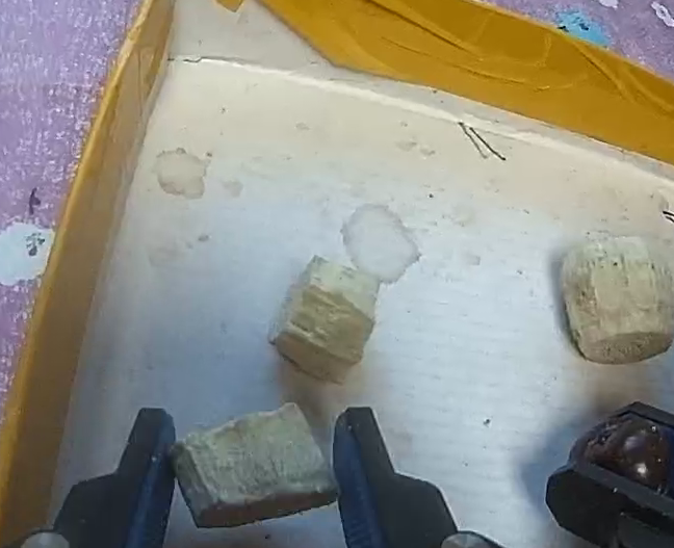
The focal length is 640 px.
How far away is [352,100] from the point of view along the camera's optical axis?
197 mm

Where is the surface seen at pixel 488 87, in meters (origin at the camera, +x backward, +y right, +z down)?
(-0.201, 0.051, -0.061)

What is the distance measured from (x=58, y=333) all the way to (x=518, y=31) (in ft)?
0.52

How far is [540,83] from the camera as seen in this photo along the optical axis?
0.654 feet

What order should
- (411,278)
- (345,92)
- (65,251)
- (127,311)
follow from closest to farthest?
(65,251) < (127,311) < (411,278) < (345,92)

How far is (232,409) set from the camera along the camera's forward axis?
14.2cm

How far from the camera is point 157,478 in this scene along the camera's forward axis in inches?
3.82

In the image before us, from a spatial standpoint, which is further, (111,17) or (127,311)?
(111,17)

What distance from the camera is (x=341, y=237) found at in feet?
0.57

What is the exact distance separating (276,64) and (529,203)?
0.302ft

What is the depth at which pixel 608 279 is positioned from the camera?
0.542ft

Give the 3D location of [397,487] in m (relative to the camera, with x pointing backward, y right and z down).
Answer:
(-0.096, 0.010, 0.033)

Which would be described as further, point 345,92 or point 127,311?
point 345,92

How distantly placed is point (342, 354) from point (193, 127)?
0.264 ft

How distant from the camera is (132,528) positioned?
0.08 m

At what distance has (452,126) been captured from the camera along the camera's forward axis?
20.5 centimetres

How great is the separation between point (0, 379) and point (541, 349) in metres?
0.14

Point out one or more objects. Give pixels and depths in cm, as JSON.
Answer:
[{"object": "tray", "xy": [469, 127], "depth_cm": 20.6}, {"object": "pale chunk", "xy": [256, 473], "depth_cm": 10.2}]
